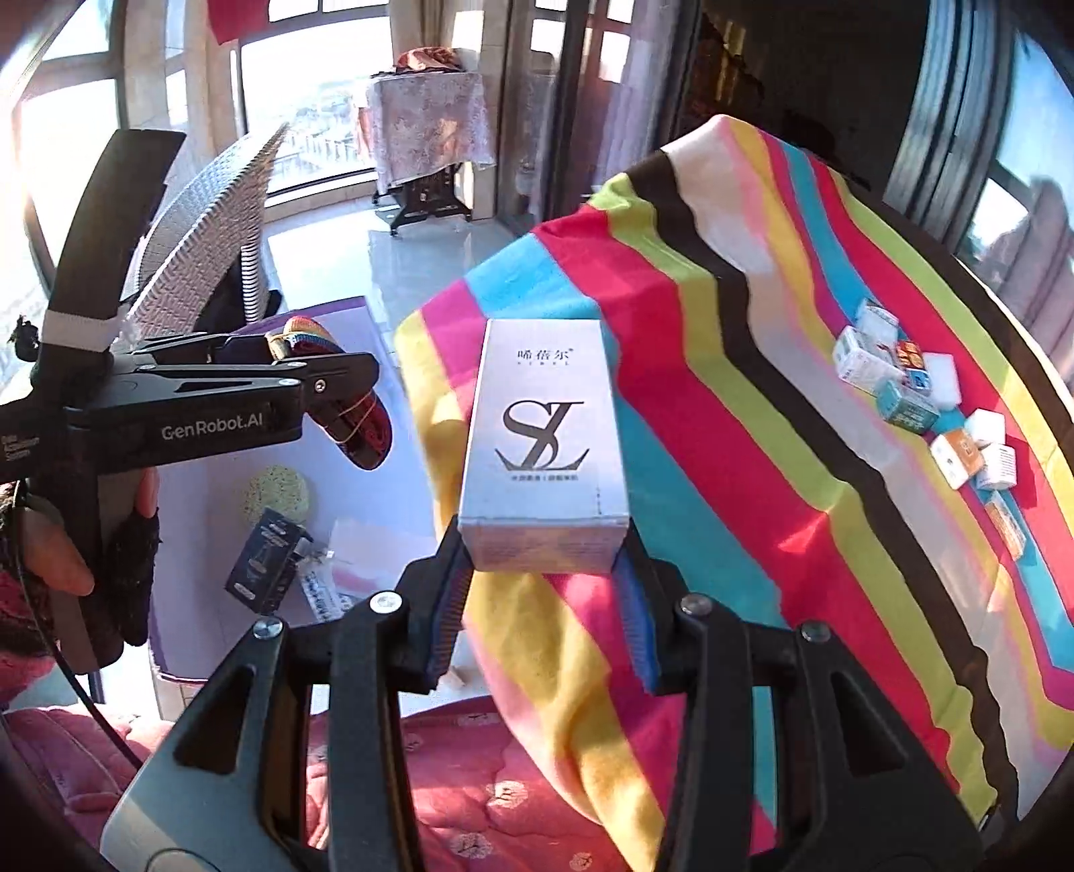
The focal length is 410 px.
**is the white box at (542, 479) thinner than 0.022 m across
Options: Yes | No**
No

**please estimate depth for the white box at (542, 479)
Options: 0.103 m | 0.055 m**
0.103 m

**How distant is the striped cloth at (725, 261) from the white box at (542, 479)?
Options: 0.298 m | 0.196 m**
0.298 m

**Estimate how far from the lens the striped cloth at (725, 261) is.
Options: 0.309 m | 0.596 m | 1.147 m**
0.309 m

